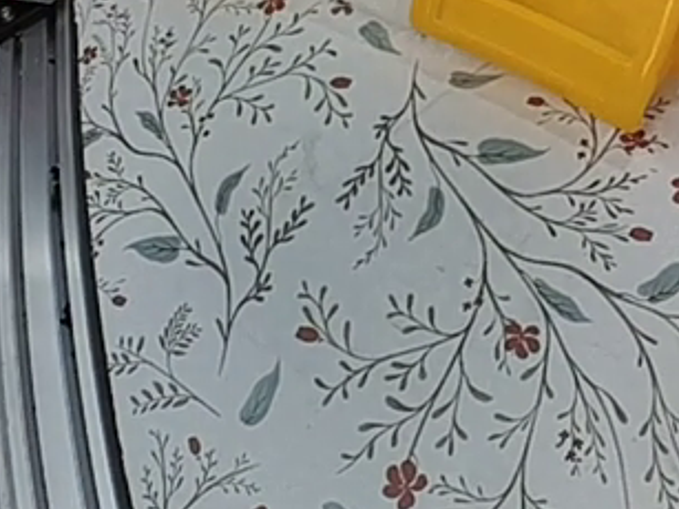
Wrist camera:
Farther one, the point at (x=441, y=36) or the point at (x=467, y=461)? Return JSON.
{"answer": "point at (x=441, y=36)"}
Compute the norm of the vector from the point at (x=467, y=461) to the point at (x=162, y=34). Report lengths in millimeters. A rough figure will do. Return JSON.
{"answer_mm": 308}
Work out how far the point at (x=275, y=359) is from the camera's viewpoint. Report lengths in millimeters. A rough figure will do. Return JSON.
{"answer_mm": 324}
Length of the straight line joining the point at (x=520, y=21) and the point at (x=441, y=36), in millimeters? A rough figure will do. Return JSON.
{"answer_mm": 41}
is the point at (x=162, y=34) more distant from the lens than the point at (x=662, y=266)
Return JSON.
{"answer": true}
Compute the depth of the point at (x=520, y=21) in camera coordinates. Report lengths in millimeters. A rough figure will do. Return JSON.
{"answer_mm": 304}
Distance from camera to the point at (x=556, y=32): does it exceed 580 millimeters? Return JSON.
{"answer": false}
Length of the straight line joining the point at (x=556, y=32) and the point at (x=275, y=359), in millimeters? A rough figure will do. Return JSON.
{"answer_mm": 183}
